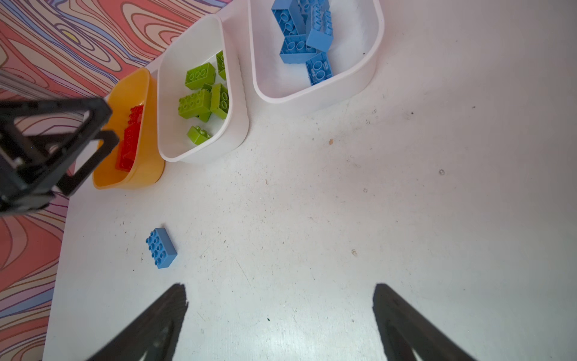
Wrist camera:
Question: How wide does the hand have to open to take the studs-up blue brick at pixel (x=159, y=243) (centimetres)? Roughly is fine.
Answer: 4

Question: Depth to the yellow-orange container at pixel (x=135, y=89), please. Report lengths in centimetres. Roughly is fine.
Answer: 49

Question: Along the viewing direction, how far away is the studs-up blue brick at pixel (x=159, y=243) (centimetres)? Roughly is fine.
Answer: 36

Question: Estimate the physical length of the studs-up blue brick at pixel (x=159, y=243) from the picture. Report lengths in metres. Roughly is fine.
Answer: 0.07

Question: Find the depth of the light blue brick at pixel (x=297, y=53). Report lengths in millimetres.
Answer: 305

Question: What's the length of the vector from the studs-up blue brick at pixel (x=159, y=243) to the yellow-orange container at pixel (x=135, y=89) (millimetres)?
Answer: 362

